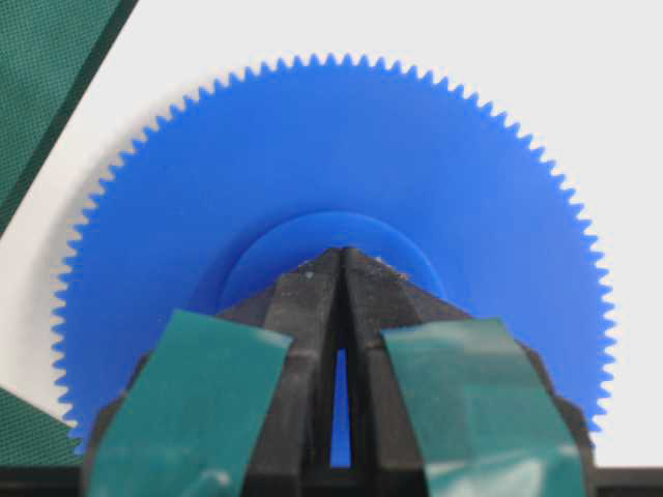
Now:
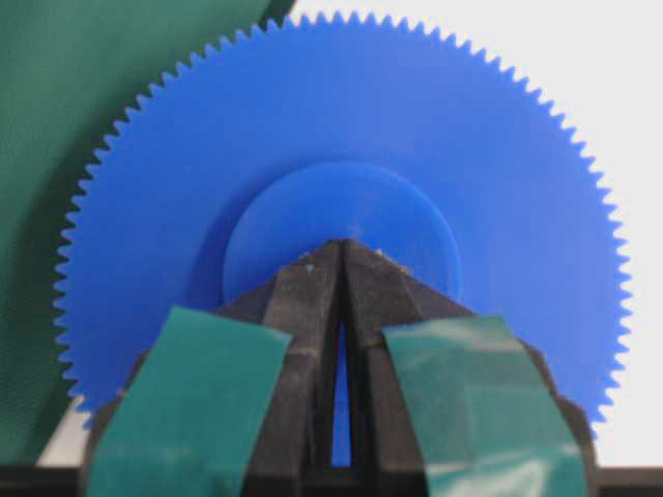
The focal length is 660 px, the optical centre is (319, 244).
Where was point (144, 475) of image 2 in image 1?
on the gripper
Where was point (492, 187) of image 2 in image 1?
out of view
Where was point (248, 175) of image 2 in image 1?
out of view
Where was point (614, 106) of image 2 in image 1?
out of view
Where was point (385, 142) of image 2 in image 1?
out of view
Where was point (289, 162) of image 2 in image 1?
out of view
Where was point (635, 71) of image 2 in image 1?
out of view
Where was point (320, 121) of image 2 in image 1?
out of view
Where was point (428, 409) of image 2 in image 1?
on the gripper
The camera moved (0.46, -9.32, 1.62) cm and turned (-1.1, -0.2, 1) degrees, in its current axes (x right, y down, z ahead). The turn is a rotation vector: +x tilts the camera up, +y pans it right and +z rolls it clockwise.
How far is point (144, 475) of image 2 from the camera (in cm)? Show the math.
In image 1: it moves with the camera, so can't triangulate
Estimated depth: about 6.5 cm
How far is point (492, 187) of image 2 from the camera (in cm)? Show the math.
In image 1: out of view, so can't triangulate
Estimated depth: about 14.5 cm
